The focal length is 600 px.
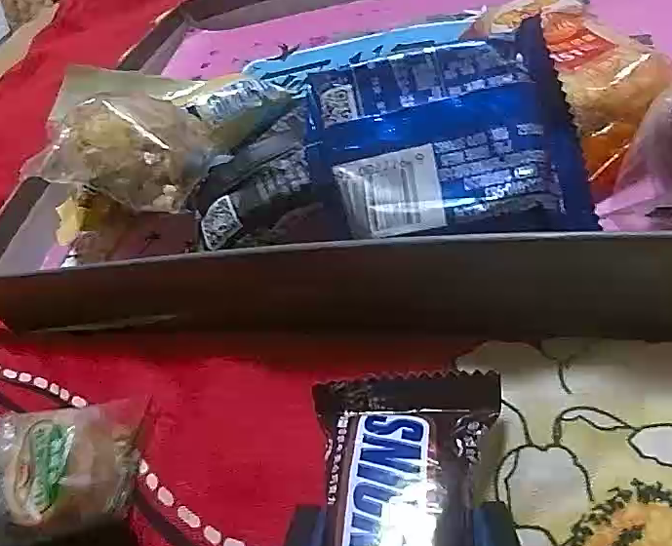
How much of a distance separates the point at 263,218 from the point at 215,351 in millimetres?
41

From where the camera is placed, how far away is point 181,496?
5.71 inches

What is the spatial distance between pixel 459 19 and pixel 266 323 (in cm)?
17.7

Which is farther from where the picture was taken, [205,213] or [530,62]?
[205,213]

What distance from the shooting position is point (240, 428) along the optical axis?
153 mm

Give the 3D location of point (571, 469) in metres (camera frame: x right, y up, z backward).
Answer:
(0.049, -0.040, -0.113)

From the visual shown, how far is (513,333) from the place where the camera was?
143 millimetres

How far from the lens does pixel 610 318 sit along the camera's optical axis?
0.431ft

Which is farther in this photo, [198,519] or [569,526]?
[198,519]

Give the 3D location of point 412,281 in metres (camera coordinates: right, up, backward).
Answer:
(0.018, -0.002, -0.140)

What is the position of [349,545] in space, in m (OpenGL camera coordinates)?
(0.002, -0.050, -0.102)

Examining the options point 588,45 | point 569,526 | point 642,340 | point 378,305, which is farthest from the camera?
point 588,45

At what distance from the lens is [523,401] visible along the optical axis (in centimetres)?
12.9

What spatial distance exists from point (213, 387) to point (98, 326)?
6.2cm

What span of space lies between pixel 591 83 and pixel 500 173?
0.177 feet

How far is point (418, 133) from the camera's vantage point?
0.143 metres

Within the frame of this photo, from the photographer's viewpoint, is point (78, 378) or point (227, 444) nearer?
point (227, 444)

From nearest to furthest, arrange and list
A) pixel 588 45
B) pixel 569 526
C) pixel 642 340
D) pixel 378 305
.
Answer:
pixel 569 526 → pixel 642 340 → pixel 378 305 → pixel 588 45

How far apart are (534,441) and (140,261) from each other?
0.376 feet

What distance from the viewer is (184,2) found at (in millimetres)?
347

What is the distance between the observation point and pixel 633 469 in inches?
4.23

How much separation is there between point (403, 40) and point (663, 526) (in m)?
0.231

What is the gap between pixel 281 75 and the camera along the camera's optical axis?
28.3 centimetres
